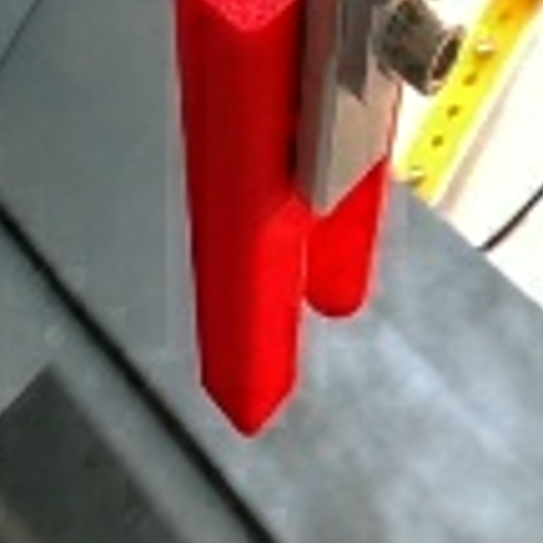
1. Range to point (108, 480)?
Looks like 0.27m.
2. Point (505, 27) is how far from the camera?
It's about 0.55m away.
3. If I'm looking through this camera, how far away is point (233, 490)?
0.39m or so.
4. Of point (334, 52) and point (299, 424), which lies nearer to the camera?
Point (334, 52), it seems.
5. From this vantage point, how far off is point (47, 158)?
Looks like 0.48m.
